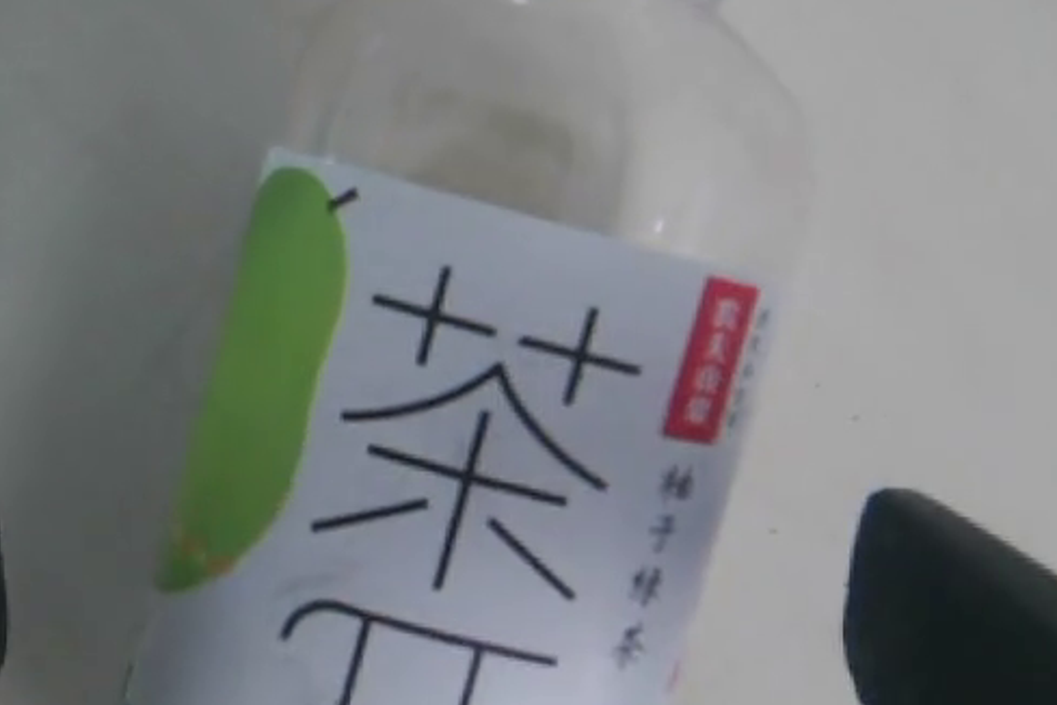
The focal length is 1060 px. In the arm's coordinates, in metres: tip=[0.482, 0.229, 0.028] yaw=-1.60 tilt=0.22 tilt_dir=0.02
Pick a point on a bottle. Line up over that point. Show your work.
Bottle: at (545, 158)
Going straight down, the gripper lands at: (420, 552)
Error right in the picture ≈ 0.012 m
Error up in the picture ≈ 0.044 m
Picture right, in the arm's axes = (cos(yaw), sin(yaw)) = (cos(-1.60), sin(-1.60)) = (-0.029, -1.000)
Picture up, in the arm's axes = (-sin(yaw), cos(yaw)) = (1.000, -0.029)
Move = error right × picture right + error up × picture up = 0.012 × (-0.029, -1.000) + 0.044 × (1.000, -0.029) = (0.044, -0.013) m
New position = tip + move = (0.482, 0.229) + (0.044, -0.013) = (0.526, 0.216) m
Distance to move = √(0.044² + (-0.013)²) = 0.046 m
Lined up to begin with (within 0.02 m)? 0.046 ≥ 0.02, so no
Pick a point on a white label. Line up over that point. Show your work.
White label: at (450, 654)
Going straight down, the gripper lands at: (420, 552)
Error right in the picture ≈ 0.003 m
Error up in the picture ≈ -0.005 m
Picture right, in the arm's axes = (cos(yaw), sin(yaw)) = (cos(-1.60), sin(-1.60)) = (-0.029, -1.000)
Picture up, in the arm's axes = (-sin(yaw), cos(yaw)) = (1.000, -0.029)
Move = error right × picture right + error up × picture up = 0.003 × (-0.029, -1.000) + (-0.005) × (1.000, -0.029) = (-0.005, -0.003) m
New position = tip + move = (0.482, 0.229) + (-0.005, -0.003) = (0.477, 0.226) m
Distance to move = √((-0.005)² + (-0.003)²) = 0.006 m
Lined up to begin with (within 0.02 m)? 0.006 < 0.02, so yes
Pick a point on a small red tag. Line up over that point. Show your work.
Small red tag: at (725, 355)
Going straight down, the gripper lands at: (420, 552)
Error right in the picture ≈ 0.030 m
Error up in the picture ≈ 0.026 m
Picture right, in the arm's axes = (cos(yaw), sin(yaw)) = (cos(-1.60), sin(-1.60)) = (-0.029, -1.000)
Picture up, in the arm's axes = (-sin(yaw), cos(yaw)) = (1.000, -0.029)
Move = error right × picture right + error up × picture up = 0.030 × (-0.029, -1.000) + 0.026 × (1.000, -0.029) = (0.025, -0.031) m
New position = tip + move = (0.482, 0.229) + (0.025, -0.031) = (0.507, 0.198) m
Distance to move = √(0.025² + (-0.031)²) = 0.040 m
Lined up to begin with (within 0.02 m)? 0.040 ≥ 0.02, so no
